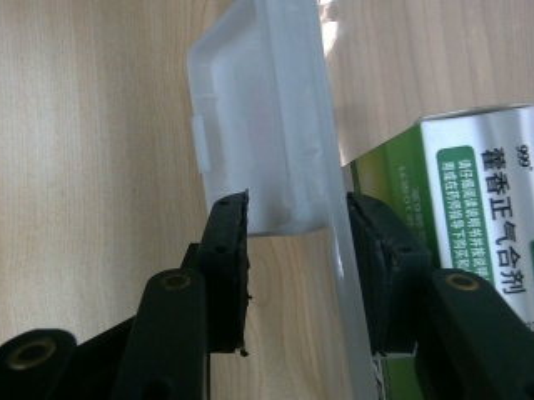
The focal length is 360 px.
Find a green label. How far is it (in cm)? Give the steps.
Location: (468, 237)
Edge pixels: (455, 149), (473, 273)
Apparent span = sqrt((473 - 455)^2 + (273 - 149)^2) = 125 px
True span ≈ 2.9 cm
Distance = focal length * true span / apparent span = 360 * 2.9 / 125 = 8.4 cm
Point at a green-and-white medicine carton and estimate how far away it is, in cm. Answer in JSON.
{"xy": [458, 172], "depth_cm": 8.4}
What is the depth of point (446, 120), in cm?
8.5
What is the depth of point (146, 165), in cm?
17.8
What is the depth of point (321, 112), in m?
0.082
